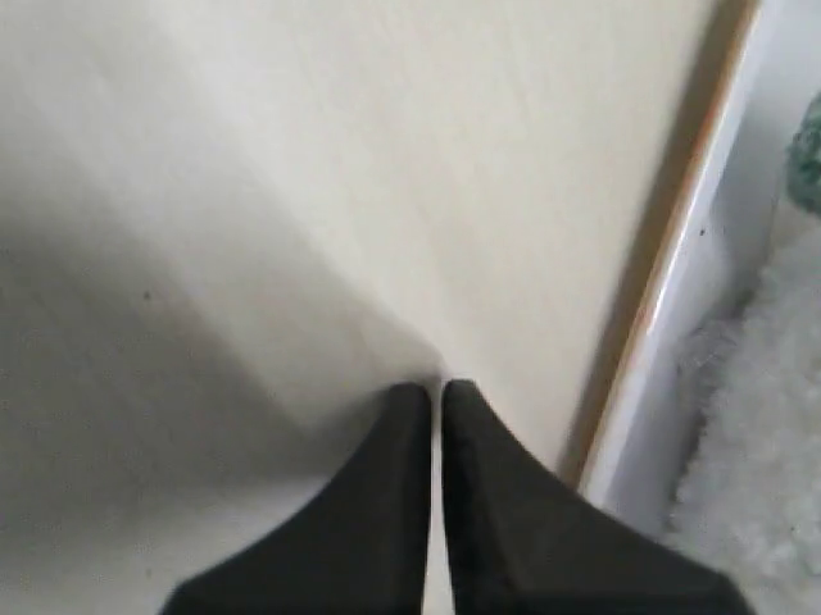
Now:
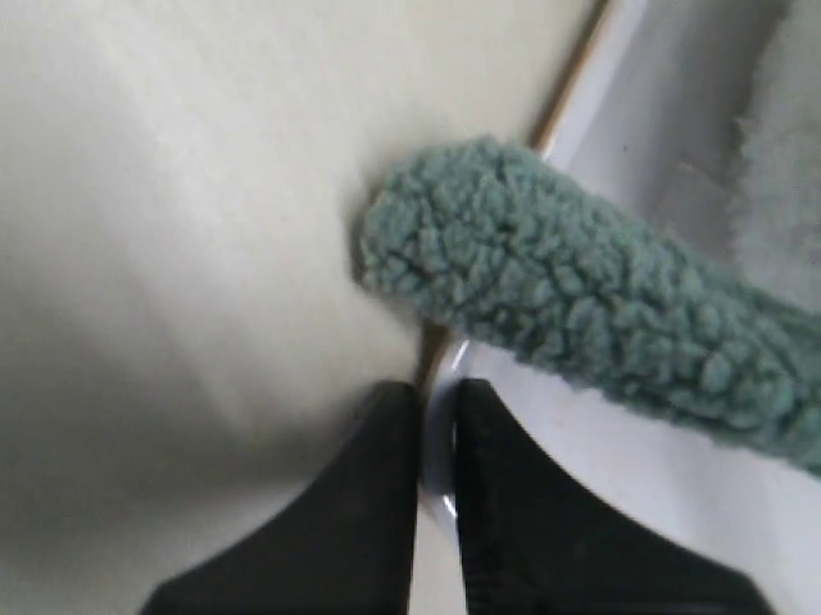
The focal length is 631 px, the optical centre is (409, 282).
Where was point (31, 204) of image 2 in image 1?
out of view
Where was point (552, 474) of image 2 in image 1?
on the gripper
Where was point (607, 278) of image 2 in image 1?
out of view
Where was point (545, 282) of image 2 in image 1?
out of view
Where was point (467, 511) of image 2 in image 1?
on the gripper
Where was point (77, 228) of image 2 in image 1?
out of view
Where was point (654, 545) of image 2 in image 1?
on the gripper
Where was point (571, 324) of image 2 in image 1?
out of view
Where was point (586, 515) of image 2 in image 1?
on the gripper
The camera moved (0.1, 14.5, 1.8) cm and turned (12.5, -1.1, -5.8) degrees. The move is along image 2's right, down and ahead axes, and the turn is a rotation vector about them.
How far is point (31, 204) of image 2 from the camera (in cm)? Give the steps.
In image 1: out of view, so can't triangulate
Depth by eye ≈ 8.8 cm
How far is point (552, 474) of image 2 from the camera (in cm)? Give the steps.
In image 1: it moves with the camera, so can't triangulate
Depth by eye ≈ 8.2 cm
